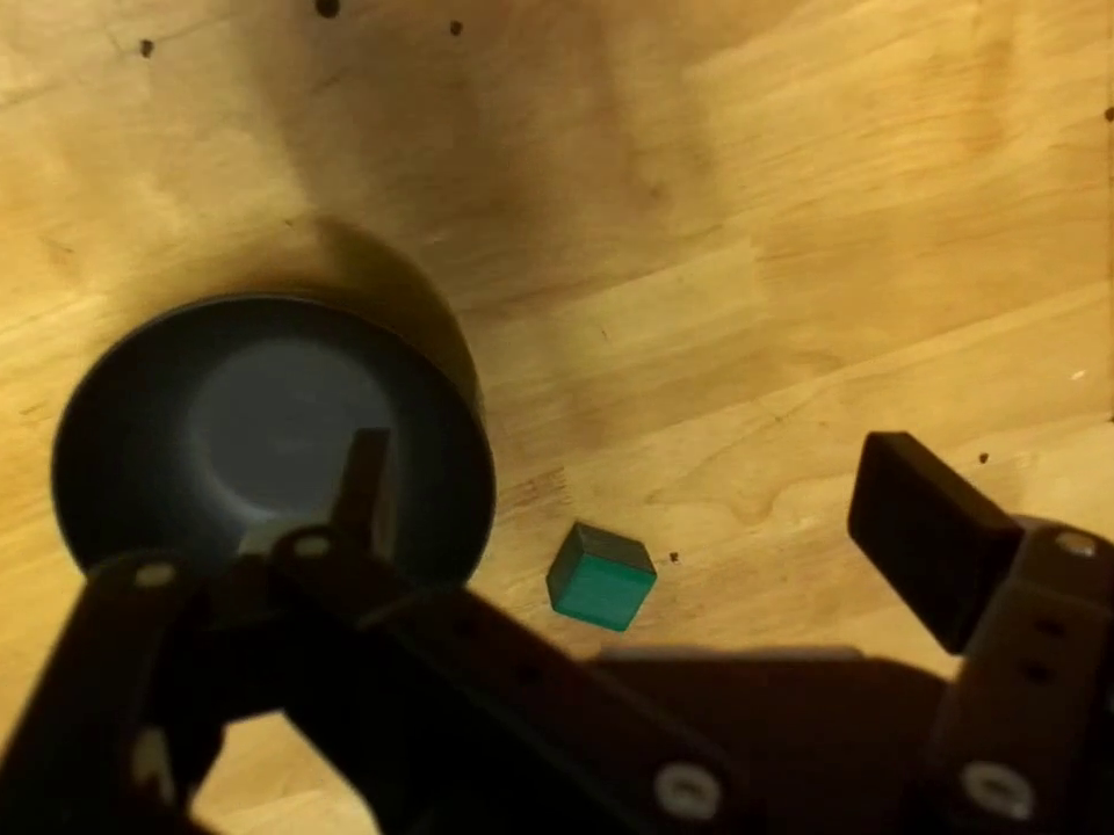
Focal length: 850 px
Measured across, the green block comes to 4.6 cm.
